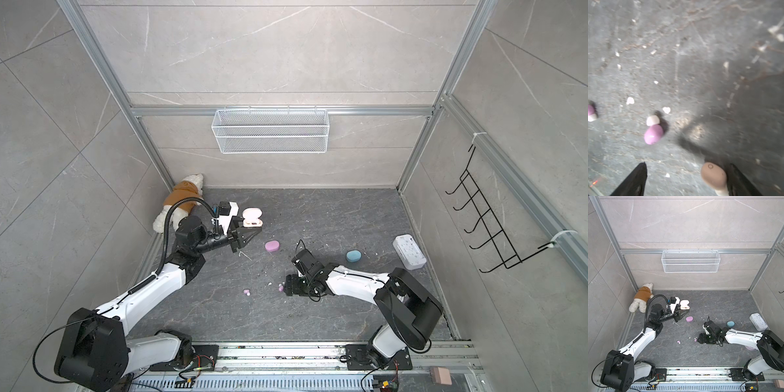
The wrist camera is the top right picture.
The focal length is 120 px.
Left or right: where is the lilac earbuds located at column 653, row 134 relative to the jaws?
Left.

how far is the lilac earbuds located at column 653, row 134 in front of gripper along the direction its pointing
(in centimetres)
2.3 cm.

